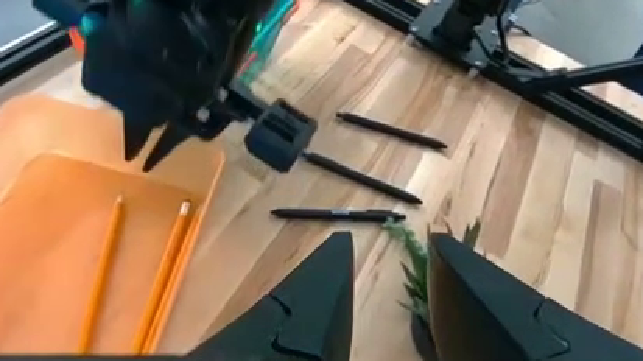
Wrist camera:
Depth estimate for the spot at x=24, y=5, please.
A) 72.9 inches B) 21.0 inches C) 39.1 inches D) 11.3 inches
A
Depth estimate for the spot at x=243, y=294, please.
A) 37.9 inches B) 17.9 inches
B
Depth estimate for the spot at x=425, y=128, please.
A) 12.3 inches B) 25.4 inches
B
